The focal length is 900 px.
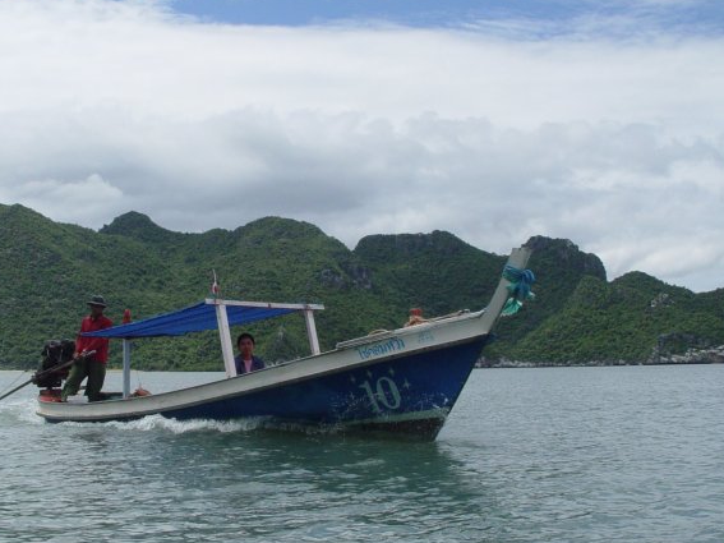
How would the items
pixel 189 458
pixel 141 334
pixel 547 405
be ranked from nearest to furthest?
pixel 189 458 < pixel 141 334 < pixel 547 405

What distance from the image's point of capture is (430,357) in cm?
1653

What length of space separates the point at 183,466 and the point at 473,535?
6.38m

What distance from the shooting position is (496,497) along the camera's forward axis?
1203 cm

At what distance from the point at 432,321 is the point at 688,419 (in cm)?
1407

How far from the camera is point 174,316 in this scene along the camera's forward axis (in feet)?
65.3

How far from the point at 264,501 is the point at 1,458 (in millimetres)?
7247

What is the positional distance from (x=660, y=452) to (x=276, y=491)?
29.4 feet

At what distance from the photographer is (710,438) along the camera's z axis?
2100cm

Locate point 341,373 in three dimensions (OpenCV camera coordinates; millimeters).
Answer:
(-396, 1942, 17169)

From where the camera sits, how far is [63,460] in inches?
624

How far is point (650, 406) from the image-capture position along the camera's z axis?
34607mm

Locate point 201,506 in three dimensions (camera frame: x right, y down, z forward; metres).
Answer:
(-2.02, 2.94, 11.27)

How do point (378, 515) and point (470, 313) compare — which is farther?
point (470, 313)

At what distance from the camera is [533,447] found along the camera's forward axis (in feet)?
61.3

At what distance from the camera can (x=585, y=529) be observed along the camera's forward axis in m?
10.1

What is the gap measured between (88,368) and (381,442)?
30.5 ft

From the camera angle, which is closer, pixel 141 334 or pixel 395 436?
pixel 395 436

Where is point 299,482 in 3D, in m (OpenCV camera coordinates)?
(-0.91, 3.04, 13.06)

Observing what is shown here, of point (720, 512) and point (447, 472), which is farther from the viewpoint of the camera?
point (447, 472)

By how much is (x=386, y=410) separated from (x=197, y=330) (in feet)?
20.8

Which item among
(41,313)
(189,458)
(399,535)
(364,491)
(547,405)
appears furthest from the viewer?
(41,313)

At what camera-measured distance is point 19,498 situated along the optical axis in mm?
11879
